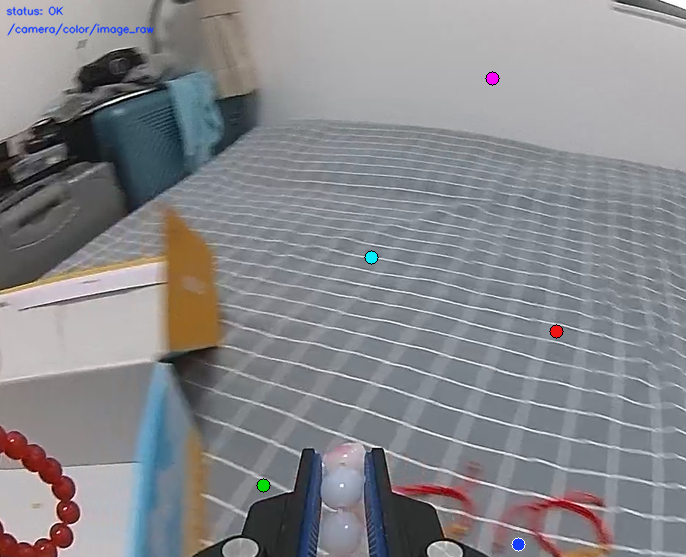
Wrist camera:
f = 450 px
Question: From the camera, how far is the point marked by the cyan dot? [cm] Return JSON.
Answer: {"value_cm": 70.0}

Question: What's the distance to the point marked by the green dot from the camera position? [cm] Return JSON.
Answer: {"value_cm": 34.7}

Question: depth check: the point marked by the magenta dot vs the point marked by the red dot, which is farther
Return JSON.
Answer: {"value": "point marked by the magenta dot"}

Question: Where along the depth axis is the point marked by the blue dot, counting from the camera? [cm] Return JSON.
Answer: {"value_cm": 28.0}

